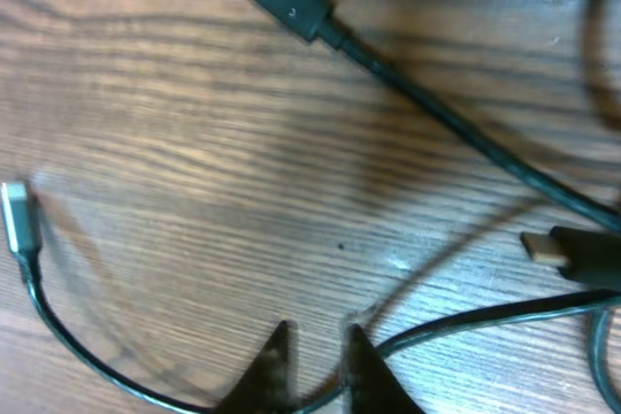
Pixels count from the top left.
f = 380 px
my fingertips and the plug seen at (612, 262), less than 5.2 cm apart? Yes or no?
No
